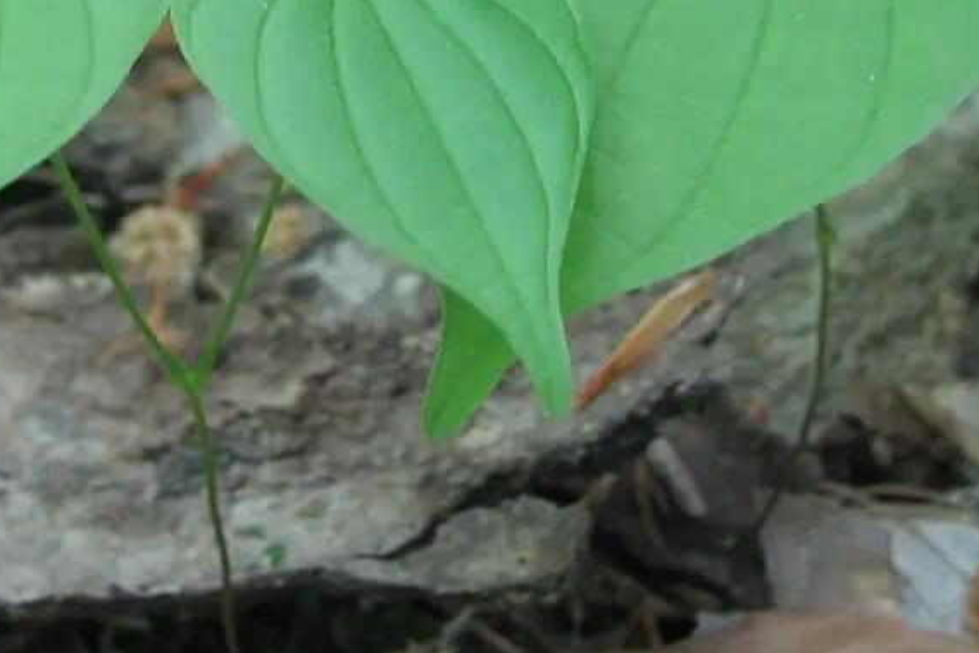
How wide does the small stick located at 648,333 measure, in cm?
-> 0.4 cm
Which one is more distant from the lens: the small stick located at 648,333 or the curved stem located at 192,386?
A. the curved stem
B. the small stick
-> B
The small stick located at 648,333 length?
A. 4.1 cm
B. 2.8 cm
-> B
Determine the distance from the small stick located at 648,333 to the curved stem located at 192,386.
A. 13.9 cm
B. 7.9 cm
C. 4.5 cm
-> B
